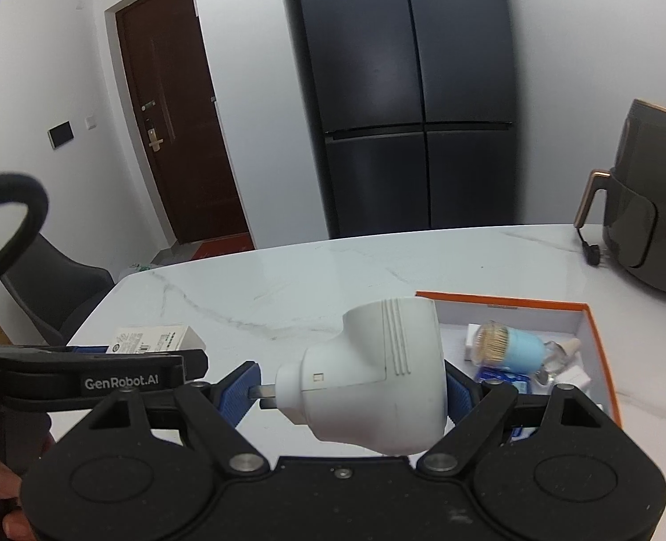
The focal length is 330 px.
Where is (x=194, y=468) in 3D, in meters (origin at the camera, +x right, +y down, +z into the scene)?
(-0.026, 0.036, 0.050)

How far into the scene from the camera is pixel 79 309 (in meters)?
1.12

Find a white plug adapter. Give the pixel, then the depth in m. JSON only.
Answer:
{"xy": [372, 375], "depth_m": 0.094}

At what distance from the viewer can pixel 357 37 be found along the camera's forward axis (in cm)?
100.6

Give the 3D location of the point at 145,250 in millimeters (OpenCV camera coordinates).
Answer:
(-1384, -160, 2174)

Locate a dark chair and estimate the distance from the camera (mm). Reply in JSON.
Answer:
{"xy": [61, 296], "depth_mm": 1069}

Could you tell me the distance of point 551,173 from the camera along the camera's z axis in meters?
1.01

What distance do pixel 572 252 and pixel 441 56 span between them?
0.94 m

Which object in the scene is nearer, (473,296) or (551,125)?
(473,296)

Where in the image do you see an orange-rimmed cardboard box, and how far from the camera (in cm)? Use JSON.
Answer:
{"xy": [581, 326], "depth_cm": 31.9}

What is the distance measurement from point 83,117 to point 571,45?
2.48 meters

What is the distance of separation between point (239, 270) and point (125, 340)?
16.53 inches

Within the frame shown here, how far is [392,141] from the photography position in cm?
120.9

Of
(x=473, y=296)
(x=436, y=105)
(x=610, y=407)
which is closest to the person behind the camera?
(x=610, y=407)

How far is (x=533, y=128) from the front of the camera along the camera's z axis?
1.06 metres

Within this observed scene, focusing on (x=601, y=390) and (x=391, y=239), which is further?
(x=391, y=239)

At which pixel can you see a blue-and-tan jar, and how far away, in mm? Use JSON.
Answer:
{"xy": [506, 342], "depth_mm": 274}

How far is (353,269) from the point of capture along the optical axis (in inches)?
21.38

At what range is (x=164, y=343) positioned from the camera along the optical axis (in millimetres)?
180

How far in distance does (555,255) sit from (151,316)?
71.7 centimetres

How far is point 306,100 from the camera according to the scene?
1.14 meters
